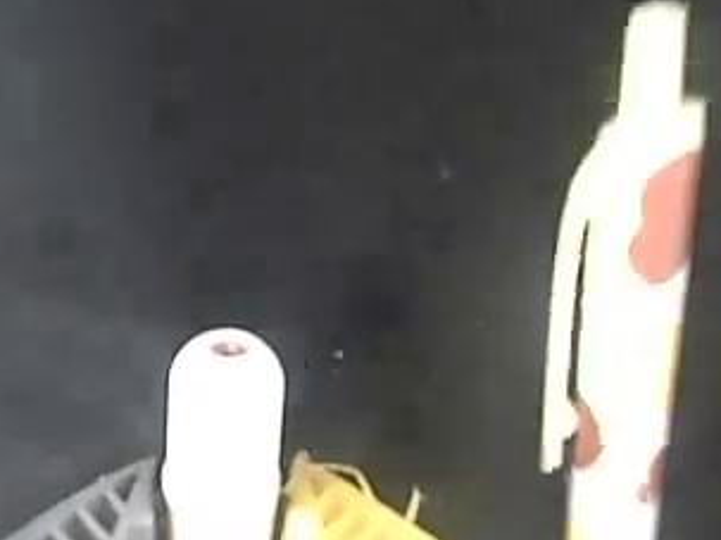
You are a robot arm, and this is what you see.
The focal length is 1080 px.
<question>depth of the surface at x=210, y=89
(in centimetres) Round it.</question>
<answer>about 13 centimetres</answer>
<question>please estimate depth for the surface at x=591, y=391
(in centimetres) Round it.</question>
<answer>about 16 centimetres</answer>
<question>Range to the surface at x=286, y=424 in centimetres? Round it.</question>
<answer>about 15 centimetres</answer>
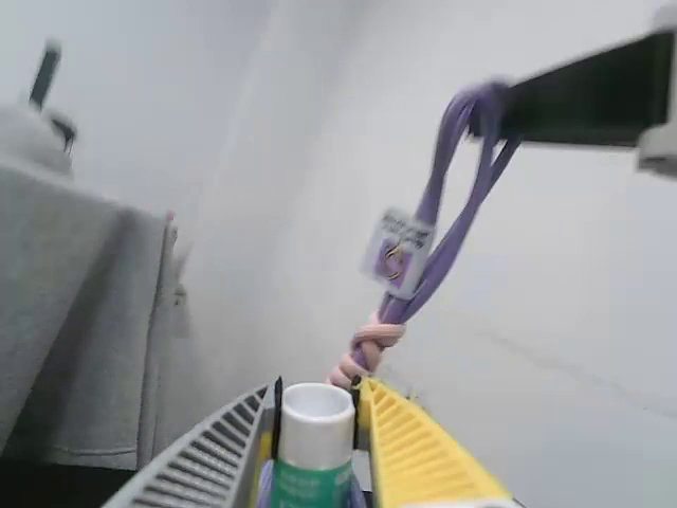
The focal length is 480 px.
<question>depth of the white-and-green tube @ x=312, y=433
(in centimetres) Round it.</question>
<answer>about 14 centimetres</answer>
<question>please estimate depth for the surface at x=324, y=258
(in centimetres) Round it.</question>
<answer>about 142 centimetres</answer>
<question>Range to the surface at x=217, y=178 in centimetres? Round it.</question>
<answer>about 194 centimetres</answer>
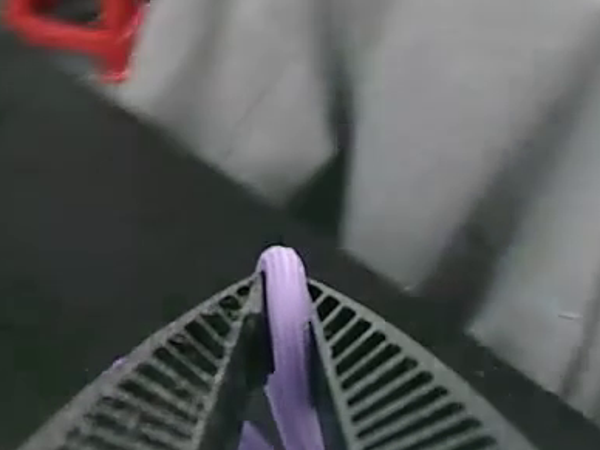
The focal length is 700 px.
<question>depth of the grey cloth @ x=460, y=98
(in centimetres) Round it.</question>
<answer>about 64 centimetres</answer>
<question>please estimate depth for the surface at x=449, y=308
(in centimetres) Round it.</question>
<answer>about 83 centimetres</answer>
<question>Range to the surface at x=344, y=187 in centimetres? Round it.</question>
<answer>about 78 centimetres</answer>
